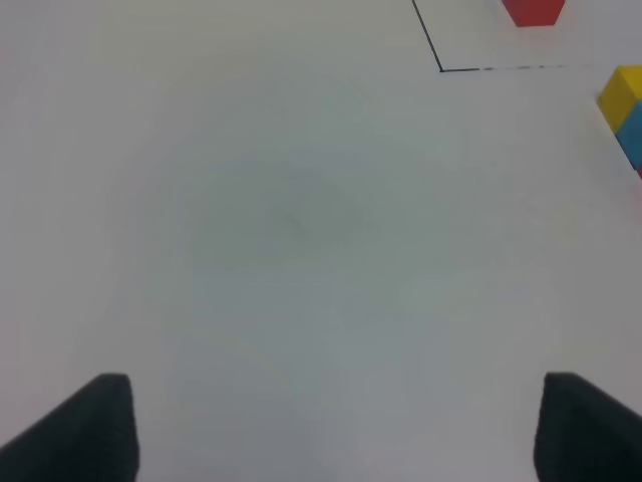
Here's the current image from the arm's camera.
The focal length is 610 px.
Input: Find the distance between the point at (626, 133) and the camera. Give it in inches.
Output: The camera is 18.0 in from the point at (626, 133).
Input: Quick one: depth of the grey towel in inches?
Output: I don't see a grey towel.
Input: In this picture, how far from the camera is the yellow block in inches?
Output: Approximately 18.2 in.
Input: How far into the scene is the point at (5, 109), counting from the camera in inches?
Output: Close to 17.6 in.
